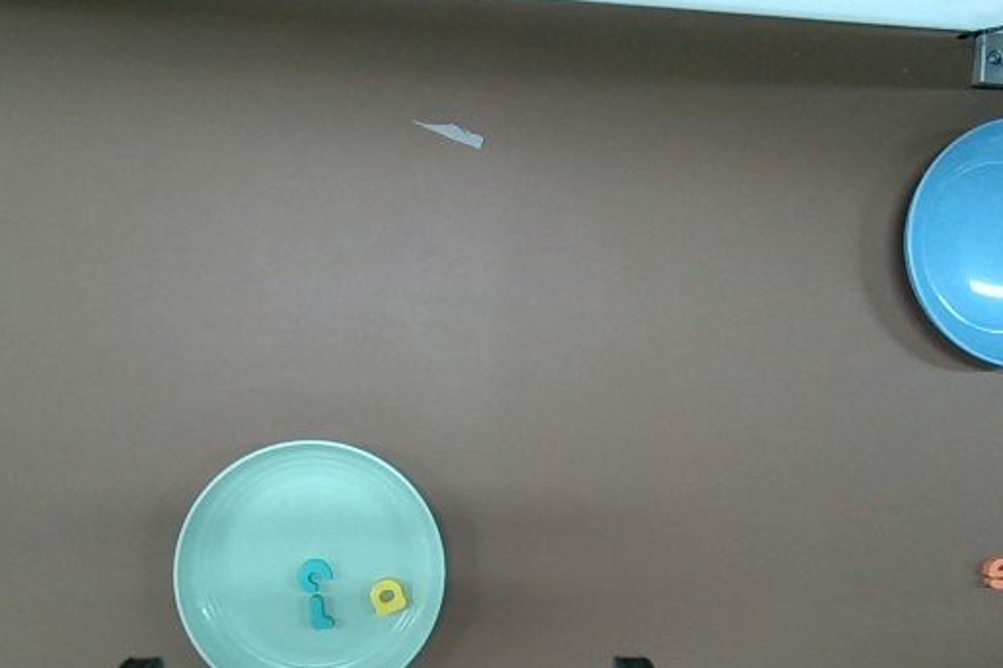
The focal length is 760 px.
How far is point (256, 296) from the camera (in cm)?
57.4
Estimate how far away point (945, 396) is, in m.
0.603
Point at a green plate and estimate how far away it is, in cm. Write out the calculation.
Location: (297, 505)
Edges: (215, 479), (402, 666)
Size in pixels = sqrt((402 - 215)^2 + (666 - 479)^2) = 264 px
Real size ≈ 19.7 cm
Distance = focal length * real size / size in pixels = 760 * 19.7 / 264 = 56.7 cm
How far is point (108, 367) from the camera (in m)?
0.569
